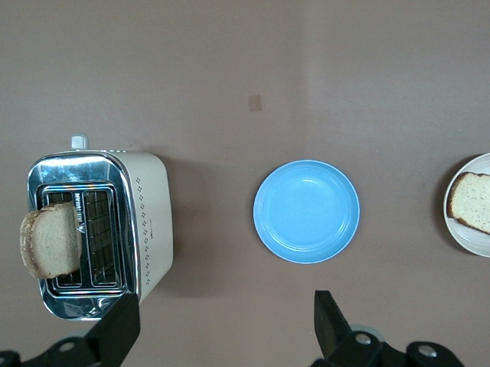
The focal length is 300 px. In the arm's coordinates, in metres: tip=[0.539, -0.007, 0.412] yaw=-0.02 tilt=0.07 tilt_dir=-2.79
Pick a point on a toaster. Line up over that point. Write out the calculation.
Toaster: at (116, 189)
Where the gripper would land: (255, 195)
Gap right in the image: about -0.186 m
Gap up in the image: about 0.034 m
Image right, in the arm's axes = (cos(yaw), sin(yaw)) = (cos(-0.02), sin(-0.02)) = (1.000, -0.020)
Image up, in the arm's axes = (-sin(yaw), cos(yaw)) = (0.020, 1.000)
Move = gap right * image right + gap up * image up = -0.186 * (1.000, -0.020) + 0.034 * (0.020, 1.000) = (-0.185, 0.038) m
New position = tip + move = (0.539, -0.007) + (-0.185, 0.038) = (0.354, 0.031) m
Length of the move = sqrt((-0.185)^2 + 0.038^2) = 0.189 m
Already lined up (within 0.02 m)? 0.189 >= 0.02, so no
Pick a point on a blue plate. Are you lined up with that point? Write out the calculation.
Blue plate: at (307, 210)
Where the gripper would land: (255, 195)
Gap right in the image: about 0.098 m
Gap up in the image: about -0.033 m
Image right, in the arm's axes = (cos(yaw), sin(yaw)) = (cos(-0.02), sin(-0.02)) = (1.000, -0.020)
Image up, in the arm's axes = (-sin(yaw), cos(yaw)) = (0.020, 1.000)
Move = gap right * image right + gap up * image up = 0.098 * (1.000, -0.020) + (-0.033) * (0.020, 1.000) = (0.097, -0.035) m
New position = tip + move = (0.539, -0.007) + (0.097, -0.035) = (0.636, -0.042) m
Length of the move = sqrt(0.097^2 + (-0.035)^2) = 0.103 m
Lined up (within 0.02 m)? 0.103 >= 0.02, so no
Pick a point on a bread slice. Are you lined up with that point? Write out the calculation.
Bread slice: at (50, 236)
Where the gripper would land: (255, 195)
Gap right in the image: about -0.270 m
Gap up in the image: about -0.026 m
Image right, in the arm's axes = (cos(yaw), sin(yaw)) = (cos(-0.02), sin(-0.02)) = (1.000, -0.020)
Image up, in the arm's axes = (-sin(yaw), cos(yaw)) = (0.020, 1.000)
Move = gap right * image right + gap up * image up = -0.270 * (1.000, -0.020) + (-0.026) * (0.020, 1.000) = (-0.271, -0.021) m
New position = tip + move = (0.539, -0.007) + (-0.271, -0.021) = (0.268, -0.028) m
Length of the move = sqrt((-0.271)^2 + (-0.021)^2) = 0.272 m
Lined up (within 0.02 m)? 0.272 >= 0.02, so no
